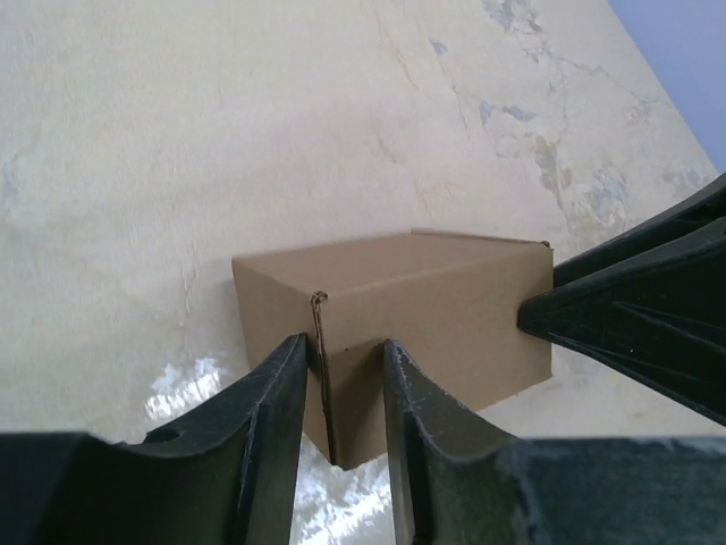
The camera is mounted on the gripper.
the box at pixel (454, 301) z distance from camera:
0.166 m.
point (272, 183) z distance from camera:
0.274 m.
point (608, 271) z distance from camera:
0.157 m.
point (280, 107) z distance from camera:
0.296 m.
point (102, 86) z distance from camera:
0.250 m.
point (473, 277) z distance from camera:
0.170 m.
